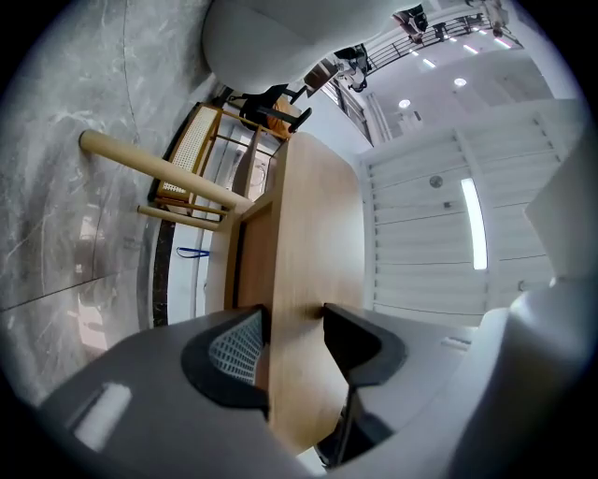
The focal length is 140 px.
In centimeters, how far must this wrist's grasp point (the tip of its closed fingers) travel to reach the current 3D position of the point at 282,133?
126.0

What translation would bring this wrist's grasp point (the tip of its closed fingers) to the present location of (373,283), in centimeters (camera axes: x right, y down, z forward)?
(143.4, 84.5, 228.5)

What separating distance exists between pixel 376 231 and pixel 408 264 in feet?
2.863

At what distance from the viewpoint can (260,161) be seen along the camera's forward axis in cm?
122.9

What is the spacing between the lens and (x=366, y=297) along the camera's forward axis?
225.2 centimetres

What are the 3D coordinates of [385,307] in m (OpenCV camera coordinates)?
(1.608, 1.289, 2.155)

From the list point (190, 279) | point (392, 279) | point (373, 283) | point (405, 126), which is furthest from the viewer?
point (405, 126)

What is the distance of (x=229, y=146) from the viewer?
1078 millimetres

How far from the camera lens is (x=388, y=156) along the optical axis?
245.1 centimetres

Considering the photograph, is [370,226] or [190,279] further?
[370,226]

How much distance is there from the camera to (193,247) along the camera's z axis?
86.4 centimetres

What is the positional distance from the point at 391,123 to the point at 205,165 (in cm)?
746.7

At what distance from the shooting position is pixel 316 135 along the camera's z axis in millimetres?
1880

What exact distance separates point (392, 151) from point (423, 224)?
62.38 inches

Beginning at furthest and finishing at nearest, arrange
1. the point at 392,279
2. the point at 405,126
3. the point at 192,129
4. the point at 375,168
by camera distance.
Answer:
1. the point at 405,126
2. the point at 375,168
3. the point at 392,279
4. the point at 192,129

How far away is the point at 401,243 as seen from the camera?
85.10 inches

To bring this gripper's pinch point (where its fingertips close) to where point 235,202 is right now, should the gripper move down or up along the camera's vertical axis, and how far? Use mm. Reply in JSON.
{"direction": "up", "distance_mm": 123}

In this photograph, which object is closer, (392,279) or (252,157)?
(252,157)

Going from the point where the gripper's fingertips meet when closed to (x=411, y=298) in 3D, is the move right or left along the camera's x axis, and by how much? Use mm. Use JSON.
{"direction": "right", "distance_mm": 1895}

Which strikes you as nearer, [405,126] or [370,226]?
[370,226]

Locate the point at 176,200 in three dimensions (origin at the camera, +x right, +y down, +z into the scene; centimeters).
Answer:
(-56.9, -16.8, 53.8)

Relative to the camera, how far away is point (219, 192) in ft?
0.843

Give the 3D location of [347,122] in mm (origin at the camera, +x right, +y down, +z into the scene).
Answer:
(1224, -2775, 2769)

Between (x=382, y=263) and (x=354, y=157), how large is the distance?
222.1cm

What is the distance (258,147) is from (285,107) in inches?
19.26

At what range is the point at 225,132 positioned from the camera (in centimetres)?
105.3

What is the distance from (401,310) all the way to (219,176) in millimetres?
3134
